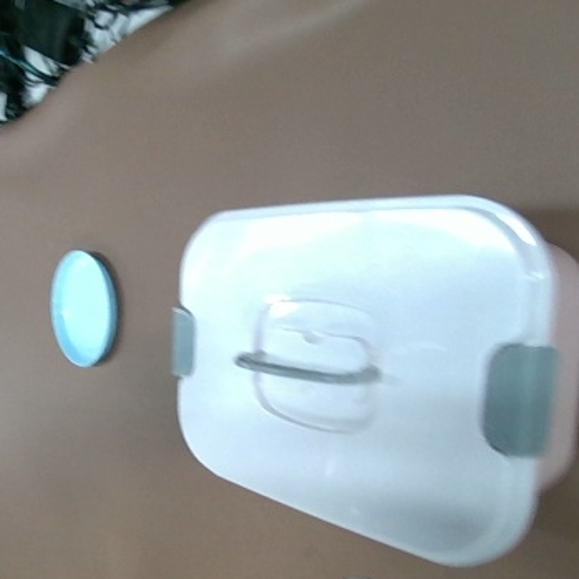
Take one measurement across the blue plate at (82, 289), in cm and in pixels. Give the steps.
Physical size ~ 18.2 cm
Edge pixels: (84, 253), (84, 365)
Size in pixels = 365 - 253 = 112 px
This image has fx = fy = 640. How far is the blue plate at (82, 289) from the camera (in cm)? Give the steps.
Distance = focal length * physical size / size in pixels = 640 * 18.2 / 112 = 104.0 cm
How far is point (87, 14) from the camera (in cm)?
97.4
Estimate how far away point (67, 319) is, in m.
1.09
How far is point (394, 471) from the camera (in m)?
0.44
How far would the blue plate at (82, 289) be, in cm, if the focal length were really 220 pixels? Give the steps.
Distance = focal length * physical size / size in pixels = 220 * 18.2 / 112 = 35.8 cm
